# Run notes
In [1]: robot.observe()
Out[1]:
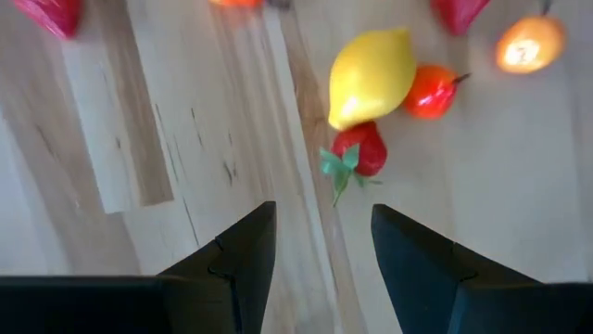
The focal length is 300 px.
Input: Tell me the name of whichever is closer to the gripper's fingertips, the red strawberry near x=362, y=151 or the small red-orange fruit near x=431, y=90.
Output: the red strawberry
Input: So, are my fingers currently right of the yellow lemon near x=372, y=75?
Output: no
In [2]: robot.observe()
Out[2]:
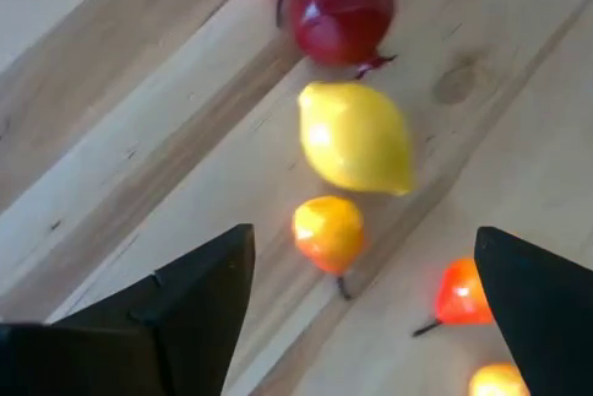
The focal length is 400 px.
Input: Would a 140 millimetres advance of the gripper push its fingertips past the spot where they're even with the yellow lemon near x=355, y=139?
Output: yes
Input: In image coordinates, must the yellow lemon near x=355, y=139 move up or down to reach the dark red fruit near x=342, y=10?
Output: up
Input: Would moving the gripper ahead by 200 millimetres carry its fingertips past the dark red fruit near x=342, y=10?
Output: yes
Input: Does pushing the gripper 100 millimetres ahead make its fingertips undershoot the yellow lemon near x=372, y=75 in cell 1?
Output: no
